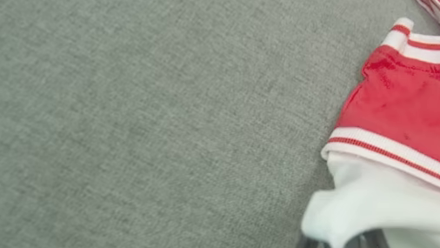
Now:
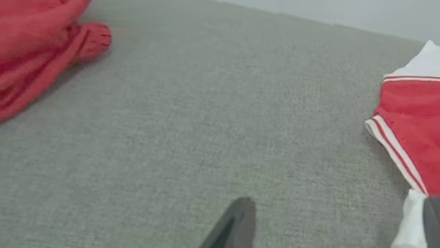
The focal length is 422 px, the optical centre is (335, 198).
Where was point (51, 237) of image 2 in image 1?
out of view
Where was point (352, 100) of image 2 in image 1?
[387, 0]
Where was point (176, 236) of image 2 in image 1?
[191, 30]
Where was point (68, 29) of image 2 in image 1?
out of view
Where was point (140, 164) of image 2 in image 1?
out of view
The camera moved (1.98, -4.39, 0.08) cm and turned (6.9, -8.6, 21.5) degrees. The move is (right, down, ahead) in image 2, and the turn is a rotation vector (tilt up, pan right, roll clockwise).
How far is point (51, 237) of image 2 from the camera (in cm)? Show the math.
In image 1: out of view, so can't triangulate
Depth ~ 17.7 cm
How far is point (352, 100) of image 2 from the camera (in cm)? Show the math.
In image 1: (387, 0)
Lens distortion: small
Without the rotation = (387, 0) rotated by (-6.9, 8.6, -21.5) degrees = (382, 39)
Parallax in y = 39 - 100 = -61 px
Pixels from centre = 39 - 198 = -159 px
Depth = (focal length * move down - pixels from centre * move ahead) / parallax = (422 * (-4.39) - (-159) * 0.08) / (-61) = (-1852.58 - (-12.72)) / (-61) = -1839.86 / (-61) = 30.2 cm
